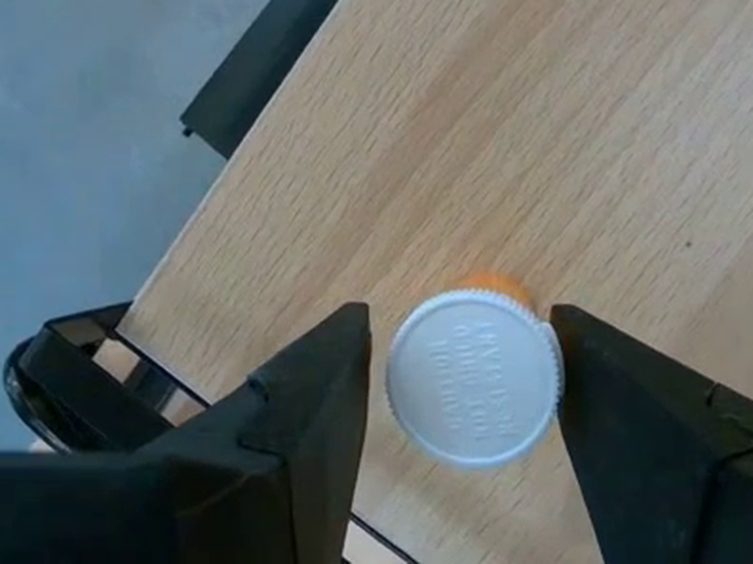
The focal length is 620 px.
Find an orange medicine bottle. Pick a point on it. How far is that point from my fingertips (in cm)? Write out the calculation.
Where the fingertips would meet: pixel (471, 334), depth ≈ 11.0 cm
Orange medicine bottle: pixel (472, 378), depth ≈ 8.5 cm
Forward = object depth − fingertip depth = 8.5 − 11.0 = -2.5 cm
Right of the fingertips ≈ -0.2 cm
Down from the fingertips ≈ 0.2 cm
Straight-line distance = √(forward² + right² + down²) = √((-2.5)² + (-0.2)² + 0.2²) = 2.5 cm
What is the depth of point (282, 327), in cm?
15.8
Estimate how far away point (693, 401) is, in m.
0.07
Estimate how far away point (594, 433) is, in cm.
8.7
